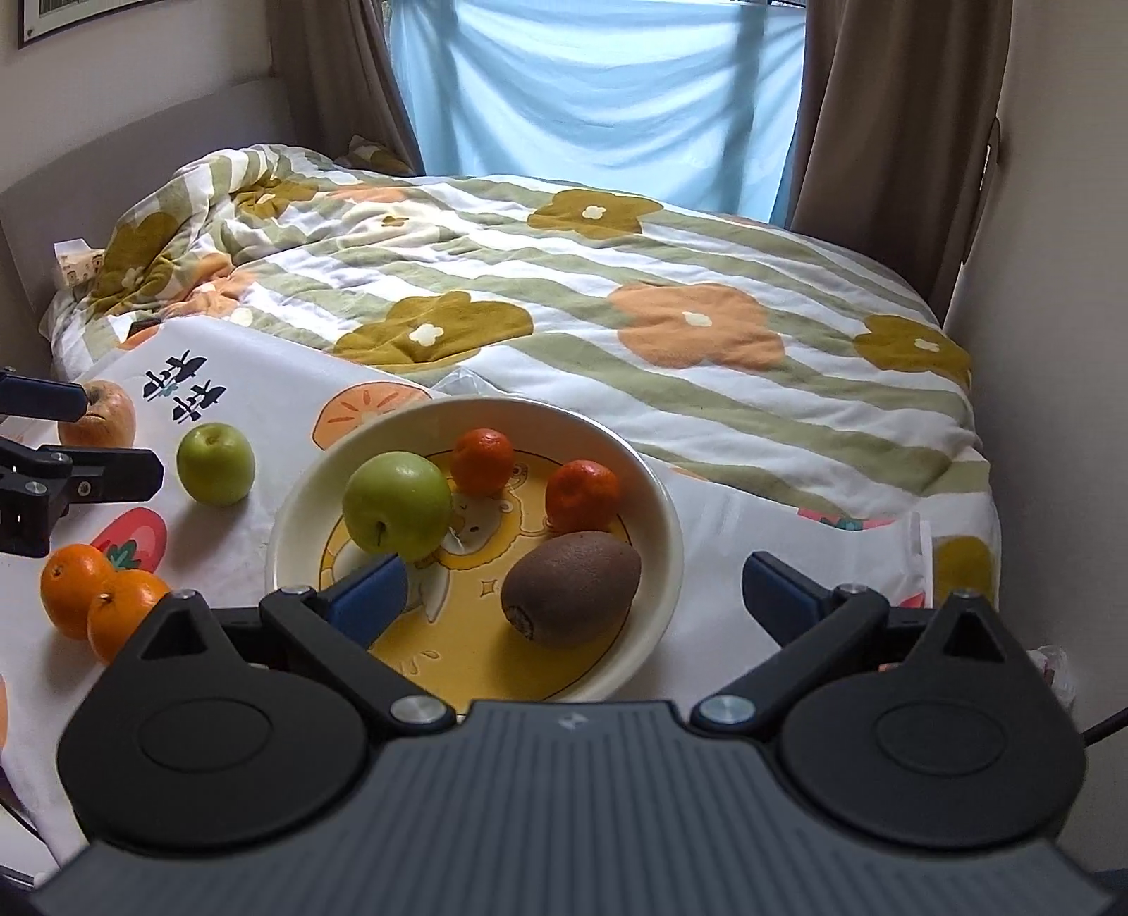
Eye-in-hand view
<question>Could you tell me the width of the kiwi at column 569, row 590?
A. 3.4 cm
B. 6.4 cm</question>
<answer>B.</answer>
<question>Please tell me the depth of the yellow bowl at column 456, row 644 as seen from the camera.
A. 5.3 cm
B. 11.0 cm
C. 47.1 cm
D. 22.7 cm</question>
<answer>D.</answer>
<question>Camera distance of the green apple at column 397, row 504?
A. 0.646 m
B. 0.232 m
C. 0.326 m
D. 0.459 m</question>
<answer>B.</answer>
